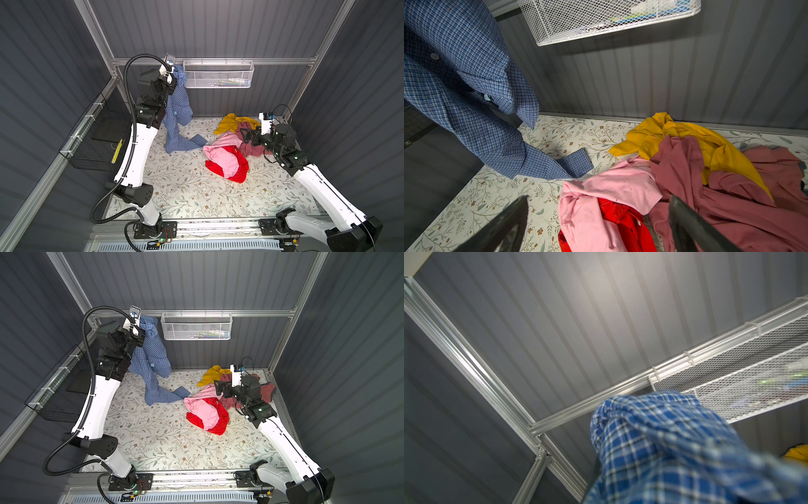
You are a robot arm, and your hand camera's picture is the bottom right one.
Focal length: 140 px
the spot at (569, 327) distance from viewpoint: 36 centimetres
the spot at (713, 292) camera range: 31 centimetres
further back: the spot at (743, 420) or the spot at (682, 298): The spot at (743, 420)
dist the spot at (662, 300) to the spot at (743, 420): 43 centimetres
